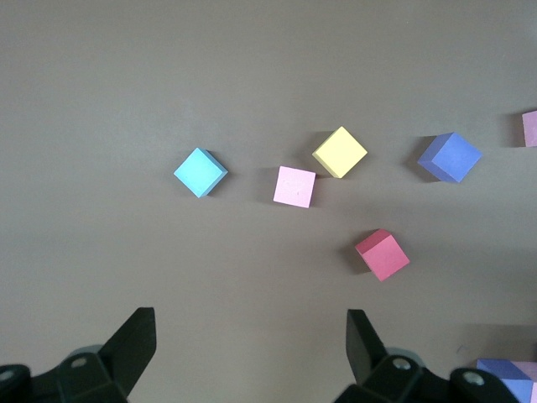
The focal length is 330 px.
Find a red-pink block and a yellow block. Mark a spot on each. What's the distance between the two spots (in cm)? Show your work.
Red-pink block: pixel (381, 252), depth ≈ 55.1 cm
Yellow block: pixel (340, 153), depth ≈ 53.1 cm
Difference in the image plane ≈ 18.1 cm
Depth difference = 55.1 - 53.1 = 2.0 cm
Straight-line distance = √(difference in the image plane² + depth difference²) = √(18.1² + 2.0²) = 18.2 cm
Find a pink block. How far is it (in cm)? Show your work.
Position in the image: (295, 182)
Opposite edges: (291, 204), (298, 169)
Size in pixels = √((298 - 291)² + (204 - 169)²) = 36 px
True size ≈ 5.8 cm
Depth = focal length · true size / size in pixels = 330 · 5.8 / 36 = 53.2 cm
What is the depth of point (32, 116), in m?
0.601
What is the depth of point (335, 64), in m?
0.577
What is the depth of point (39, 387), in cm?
10.0
